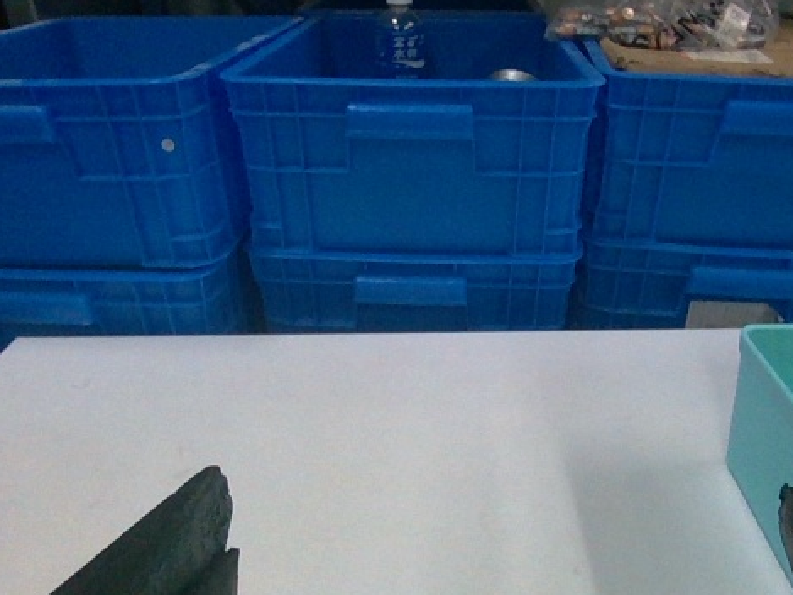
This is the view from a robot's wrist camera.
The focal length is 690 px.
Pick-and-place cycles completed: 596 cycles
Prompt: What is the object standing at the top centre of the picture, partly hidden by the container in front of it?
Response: A clear plastic bottle

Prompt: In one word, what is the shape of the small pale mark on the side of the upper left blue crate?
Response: Round

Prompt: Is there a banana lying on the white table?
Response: No, there is no banana on the white table.

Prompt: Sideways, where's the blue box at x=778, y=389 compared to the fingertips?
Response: Right by 16.9 centimeters.

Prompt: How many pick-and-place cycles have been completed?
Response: A total of 596 cycles have been completed.

